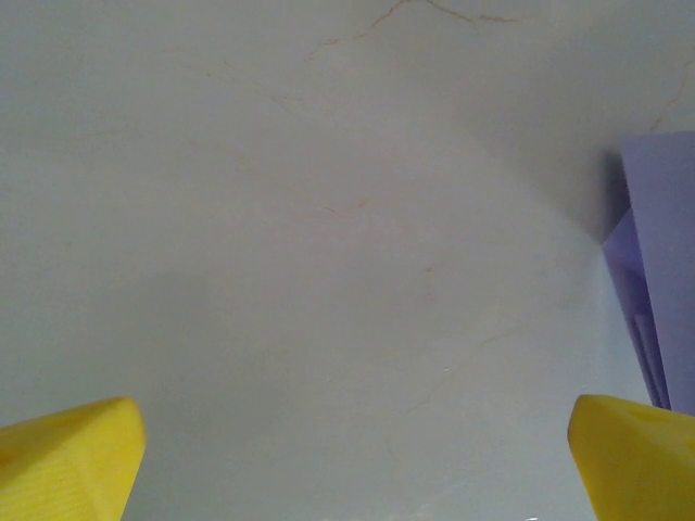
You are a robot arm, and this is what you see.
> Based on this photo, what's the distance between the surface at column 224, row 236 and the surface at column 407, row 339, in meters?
My estimate is 0.088 m.
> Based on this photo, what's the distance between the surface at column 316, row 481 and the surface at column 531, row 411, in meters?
My estimate is 0.112 m.
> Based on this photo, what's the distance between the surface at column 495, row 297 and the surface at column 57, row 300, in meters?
My estimate is 0.179 m.
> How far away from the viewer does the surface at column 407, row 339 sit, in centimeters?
It's 18.5 cm away.
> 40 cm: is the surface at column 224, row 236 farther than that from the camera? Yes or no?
No.
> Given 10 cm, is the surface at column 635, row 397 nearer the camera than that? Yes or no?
No.
